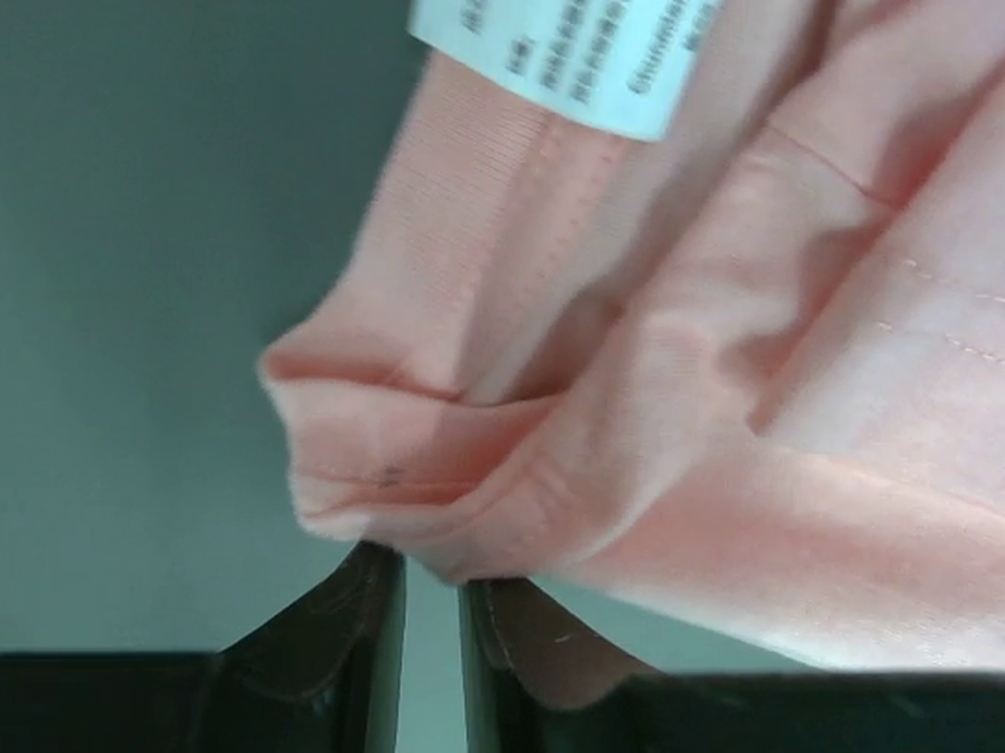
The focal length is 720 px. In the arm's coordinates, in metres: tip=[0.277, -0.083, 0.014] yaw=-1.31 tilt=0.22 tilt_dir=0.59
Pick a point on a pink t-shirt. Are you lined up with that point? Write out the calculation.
Pink t-shirt: pixel (710, 419)
Going straight down, the gripper lands at: (430, 522)
Offset right in the image ≈ 0.043 m
Offset up in the image ≈ 0.045 m
Image right, in the arm's axes = (cos(yaw), sin(yaw)) = (cos(-1.31), sin(-1.31)) = (0.258, -0.966)
Image up, in the arm's axes = (-sin(yaw), cos(yaw)) = (0.966, 0.258)
Move = offset right × image right + offset up × image up = 0.043 × (0.258, -0.966) + 0.045 × (0.966, 0.258) = (0.055, -0.030) m
Goal = tip + move = (0.277, -0.083) + (0.055, -0.030) = (0.332, -0.113) m
Length of the move = √(0.055² + (-0.030)²) = 0.063 m
Lined up (within 0.02 m)? 0.063 ≥ 0.02, so no
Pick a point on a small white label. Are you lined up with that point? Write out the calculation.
Small white label: pixel (563, 50)
Going straight down, the gripper lands at: (430, 522)
Offset right in the image ≈ 0.018 m
Offset up in the image ≈ 0.091 m
Image right, in the arm's axes = (cos(yaw), sin(yaw)) = (cos(-1.31), sin(-1.31)) = (0.258, -0.966)
Image up, in the arm's axes = (-sin(yaw), cos(yaw)) = (0.966, 0.258)
Move = offset right × image right + offset up × image up = 0.018 × (0.258, -0.966) + 0.091 × (0.966, 0.258) = (0.093, 0.006) m
Goal = tip + move = (0.277, -0.083) + (0.093, 0.006) = (0.370, -0.077) m
Length of the move = √(0.093² + 0.006²) = 0.093 m
Lined up (within 0.02 m)? 0.093 ≥ 0.02, so no
